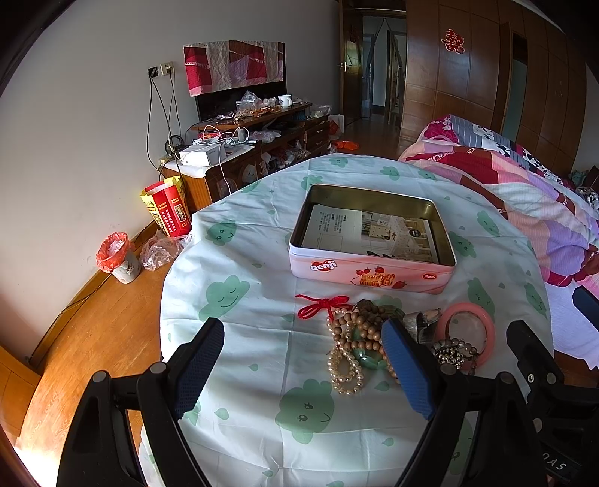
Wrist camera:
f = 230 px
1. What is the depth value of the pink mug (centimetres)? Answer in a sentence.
No pink mug in view, so I can't say.
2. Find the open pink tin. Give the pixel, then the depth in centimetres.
(369, 275), 25.2cm
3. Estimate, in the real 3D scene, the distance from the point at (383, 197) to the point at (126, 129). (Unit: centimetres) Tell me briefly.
~137.1cm
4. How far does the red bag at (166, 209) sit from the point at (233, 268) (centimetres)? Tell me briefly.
Roughly 113.5cm in a straight line.
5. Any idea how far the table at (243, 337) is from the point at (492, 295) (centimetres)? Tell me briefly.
Estimated: 32.3cm.
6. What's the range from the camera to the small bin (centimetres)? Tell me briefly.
Approximately 91.8cm.
